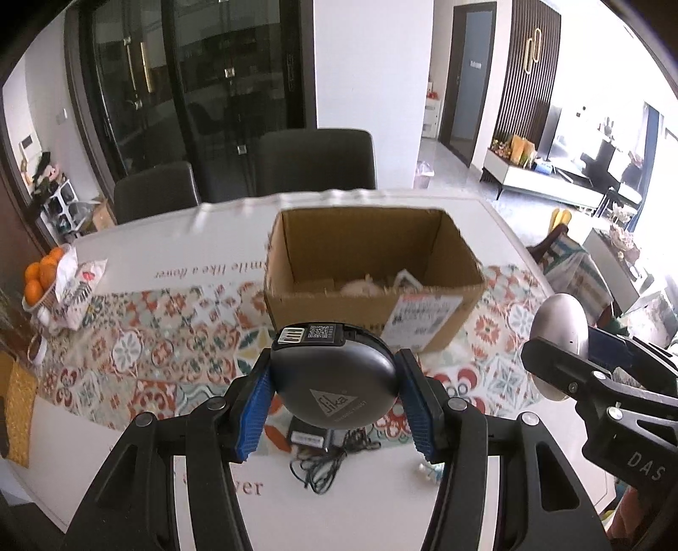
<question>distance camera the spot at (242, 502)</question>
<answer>The picture puts the spot at (242, 502) at a depth of 22.8 centimeters.</answer>
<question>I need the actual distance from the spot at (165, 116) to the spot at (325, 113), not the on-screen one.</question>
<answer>The direct distance between the spot at (165, 116) and the spot at (325, 113) works out to 100.4 centimeters.</answer>
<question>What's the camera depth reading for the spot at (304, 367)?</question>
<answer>In camera coordinates, the spot at (304, 367) has a depth of 9.5 centimeters.</answer>
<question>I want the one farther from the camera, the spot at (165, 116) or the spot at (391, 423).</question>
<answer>Between the spot at (165, 116) and the spot at (391, 423), the more distant from the lens is the spot at (165, 116).</answer>
